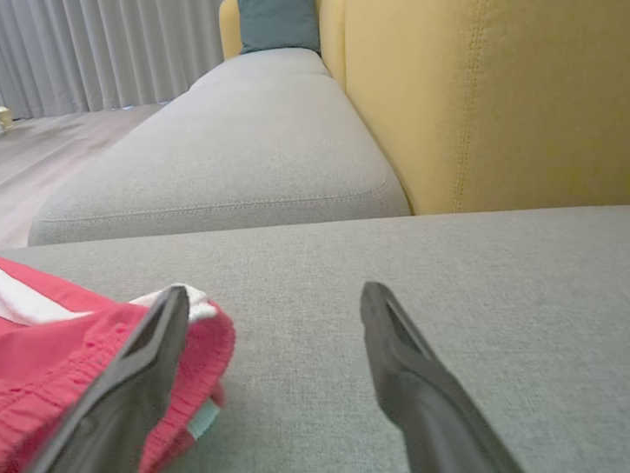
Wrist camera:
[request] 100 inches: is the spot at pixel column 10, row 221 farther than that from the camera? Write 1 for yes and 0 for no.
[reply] 0
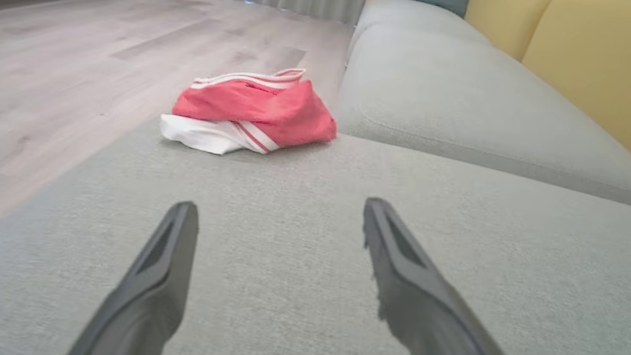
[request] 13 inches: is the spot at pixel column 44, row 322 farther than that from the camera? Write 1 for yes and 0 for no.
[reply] 0
